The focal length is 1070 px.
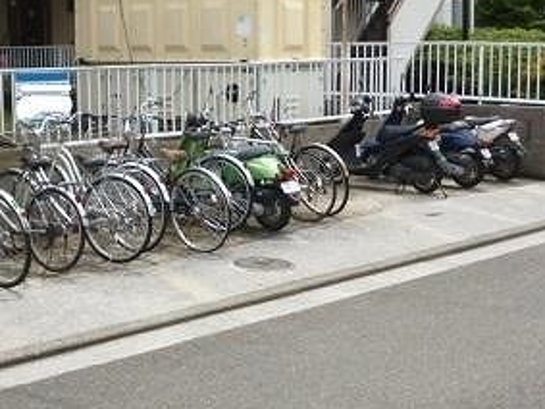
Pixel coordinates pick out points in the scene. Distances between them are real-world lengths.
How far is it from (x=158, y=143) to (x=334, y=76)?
3463mm

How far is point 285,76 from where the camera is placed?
12.5 metres

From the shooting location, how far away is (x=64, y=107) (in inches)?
381

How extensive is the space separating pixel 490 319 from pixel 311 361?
157 centimetres

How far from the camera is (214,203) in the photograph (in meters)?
9.26

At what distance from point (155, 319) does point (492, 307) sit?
2348 millimetres

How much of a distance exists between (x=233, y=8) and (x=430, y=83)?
3091 millimetres

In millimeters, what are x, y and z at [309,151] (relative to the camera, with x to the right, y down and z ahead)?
(371, -544, 10968)

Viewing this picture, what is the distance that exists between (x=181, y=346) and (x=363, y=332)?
1.17 meters

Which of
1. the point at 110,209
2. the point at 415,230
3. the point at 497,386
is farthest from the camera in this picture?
the point at 415,230

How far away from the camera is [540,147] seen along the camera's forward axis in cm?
1374

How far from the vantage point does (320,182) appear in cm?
1089

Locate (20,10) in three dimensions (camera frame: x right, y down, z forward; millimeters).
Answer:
(-5531, -4240, 23033)

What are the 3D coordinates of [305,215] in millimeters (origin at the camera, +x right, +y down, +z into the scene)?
(330, 104, 10983)

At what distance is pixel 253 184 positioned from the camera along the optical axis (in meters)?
9.60

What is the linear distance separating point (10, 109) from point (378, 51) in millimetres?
6033

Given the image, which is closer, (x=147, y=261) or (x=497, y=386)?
(x=497, y=386)

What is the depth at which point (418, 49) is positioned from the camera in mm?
14420

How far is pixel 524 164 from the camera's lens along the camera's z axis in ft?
45.6

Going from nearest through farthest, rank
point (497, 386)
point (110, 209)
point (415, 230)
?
point (497, 386) → point (110, 209) → point (415, 230)

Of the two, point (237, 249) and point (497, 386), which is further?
point (237, 249)

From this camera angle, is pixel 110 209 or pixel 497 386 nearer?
pixel 497 386

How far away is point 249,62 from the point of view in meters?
12.1
